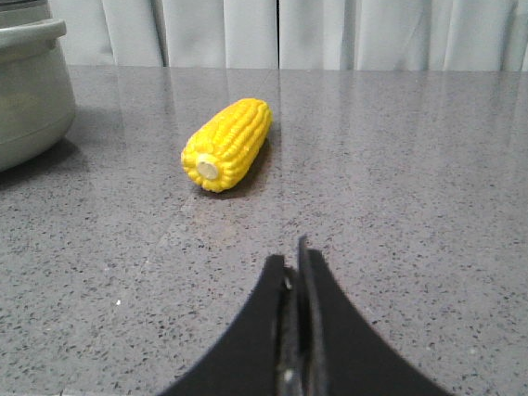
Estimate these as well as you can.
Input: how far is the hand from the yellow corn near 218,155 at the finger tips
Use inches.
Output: ~9.0 inches
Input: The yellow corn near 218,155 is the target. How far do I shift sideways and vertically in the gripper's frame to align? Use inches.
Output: 2.2 inches to the left, then 1.7 inches down
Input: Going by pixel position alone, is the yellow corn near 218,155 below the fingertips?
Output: no
